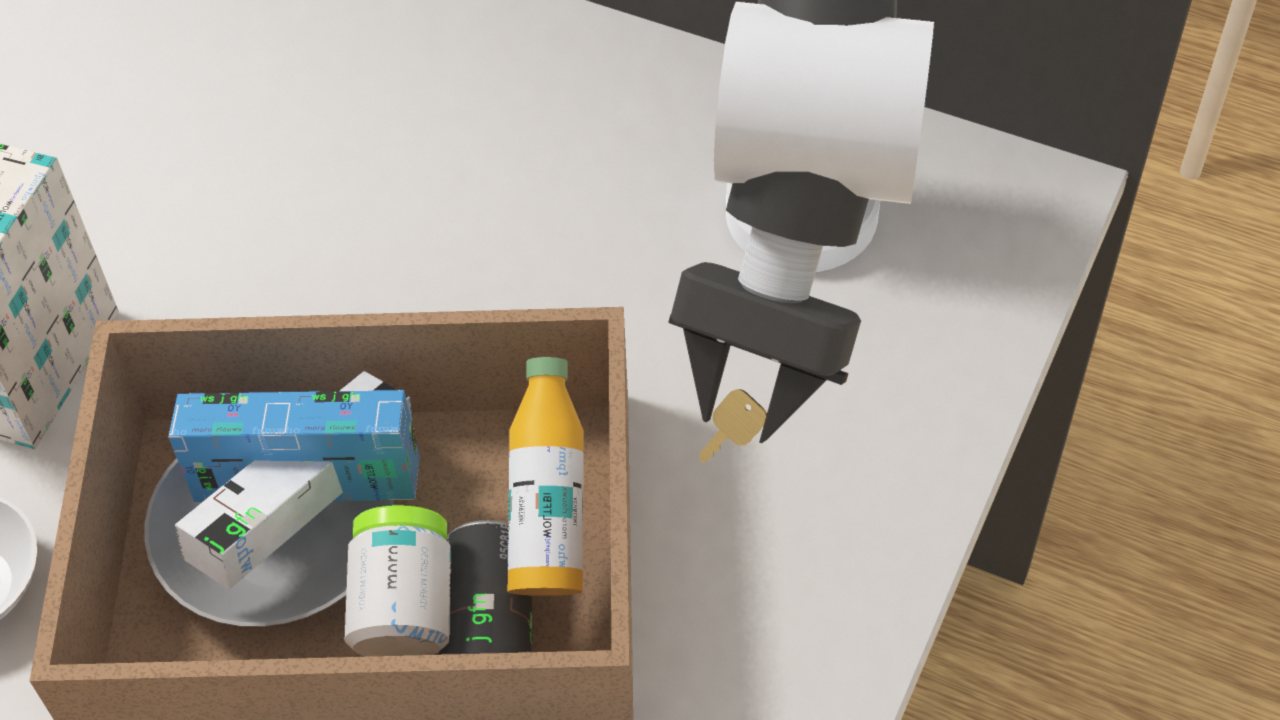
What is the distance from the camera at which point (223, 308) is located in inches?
63.46

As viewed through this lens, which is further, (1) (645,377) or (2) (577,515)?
(1) (645,377)

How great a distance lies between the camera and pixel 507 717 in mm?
1339

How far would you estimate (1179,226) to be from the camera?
2.583m

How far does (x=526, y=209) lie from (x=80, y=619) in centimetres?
53.1

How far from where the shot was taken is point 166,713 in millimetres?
1324

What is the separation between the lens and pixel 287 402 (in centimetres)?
139.7

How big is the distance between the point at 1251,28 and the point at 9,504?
2.004 m

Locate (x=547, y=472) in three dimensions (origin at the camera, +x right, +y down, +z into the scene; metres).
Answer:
(-0.065, 0.079, 1.356)

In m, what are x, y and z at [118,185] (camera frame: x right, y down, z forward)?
(-0.460, -0.154, 1.695)

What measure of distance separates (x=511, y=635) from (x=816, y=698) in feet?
0.744

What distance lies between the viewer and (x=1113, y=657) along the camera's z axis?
221.3cm

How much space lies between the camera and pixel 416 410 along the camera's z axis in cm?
154.0

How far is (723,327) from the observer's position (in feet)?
3.548

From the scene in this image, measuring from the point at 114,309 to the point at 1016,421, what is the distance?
747 millimetres

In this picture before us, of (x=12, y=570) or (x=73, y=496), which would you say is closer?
(x=73, y=496)

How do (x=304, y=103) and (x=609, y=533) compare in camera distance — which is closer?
(x=609, y=533)
